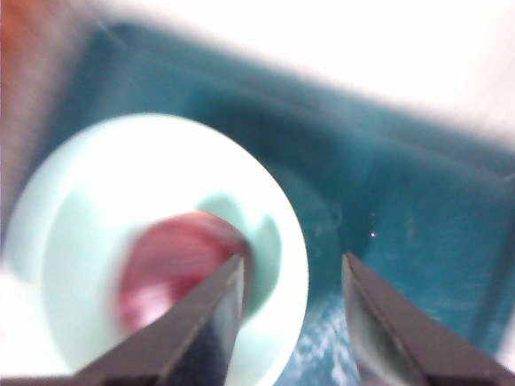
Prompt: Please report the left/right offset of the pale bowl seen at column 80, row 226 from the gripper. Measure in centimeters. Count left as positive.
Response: +9.7

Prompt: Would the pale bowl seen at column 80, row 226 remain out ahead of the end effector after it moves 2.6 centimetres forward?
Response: yes

